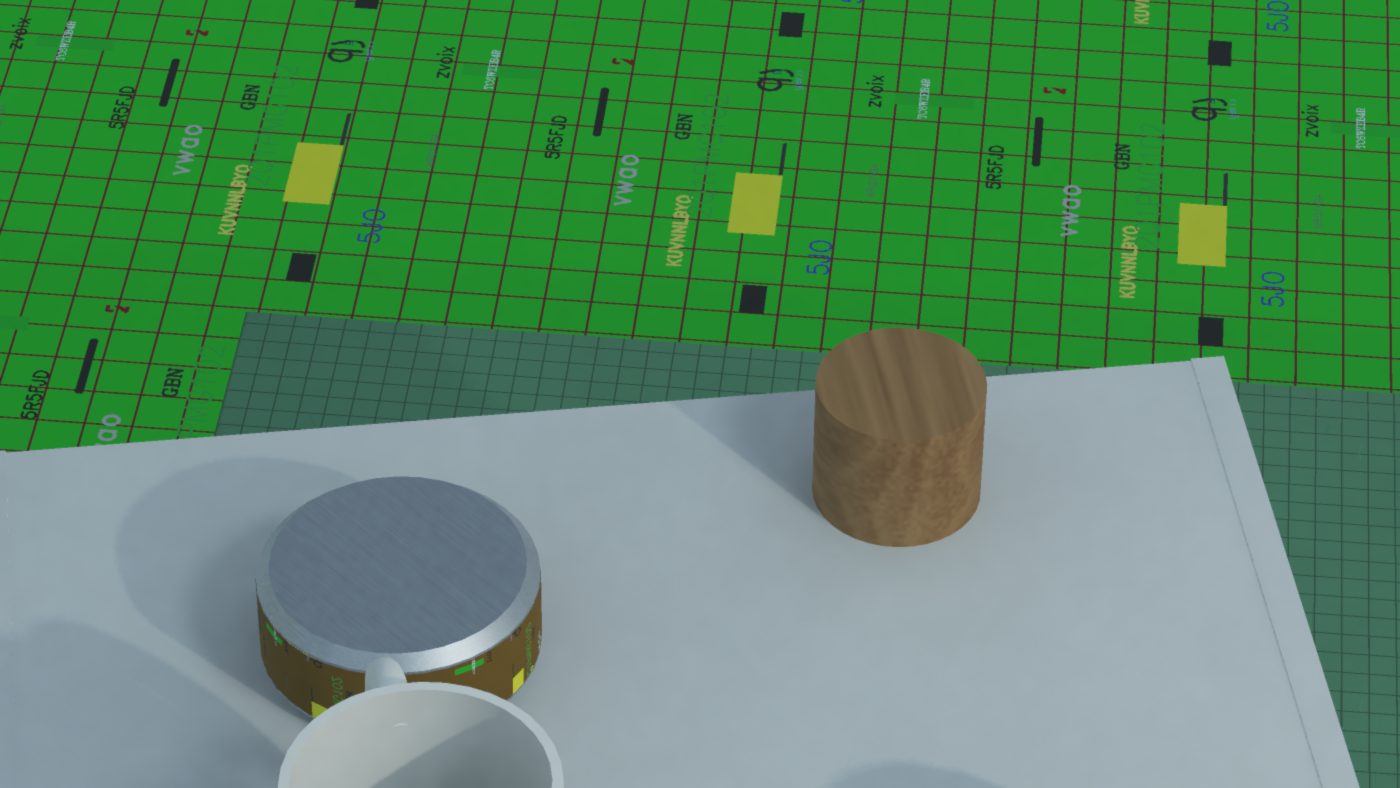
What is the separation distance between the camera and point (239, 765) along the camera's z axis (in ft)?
4.788

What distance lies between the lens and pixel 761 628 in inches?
59.25

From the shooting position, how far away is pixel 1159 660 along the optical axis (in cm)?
149.6

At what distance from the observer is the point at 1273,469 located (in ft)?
6.830

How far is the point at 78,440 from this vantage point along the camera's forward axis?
300.2 cm

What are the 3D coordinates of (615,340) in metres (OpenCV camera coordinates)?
(-0.037, -0.023, 2.140)

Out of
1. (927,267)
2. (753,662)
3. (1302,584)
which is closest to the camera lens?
(753,662)

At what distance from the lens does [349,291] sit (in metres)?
3.109

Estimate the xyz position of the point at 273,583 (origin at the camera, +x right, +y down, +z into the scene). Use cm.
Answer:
(-12.7, 5.6, 146.7)

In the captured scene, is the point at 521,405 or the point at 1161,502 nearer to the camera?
the point at 1161,502

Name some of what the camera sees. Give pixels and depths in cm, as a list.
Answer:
- can (398, 591): 146.5 cm

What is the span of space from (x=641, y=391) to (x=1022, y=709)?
65.4cm

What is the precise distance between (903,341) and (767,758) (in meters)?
0.151

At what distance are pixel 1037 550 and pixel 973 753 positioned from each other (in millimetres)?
91

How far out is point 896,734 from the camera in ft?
4.827

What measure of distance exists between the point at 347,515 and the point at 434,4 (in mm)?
1871

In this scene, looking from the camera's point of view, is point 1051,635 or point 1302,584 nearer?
point 1051,635

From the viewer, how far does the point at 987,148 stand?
3223 millimetres
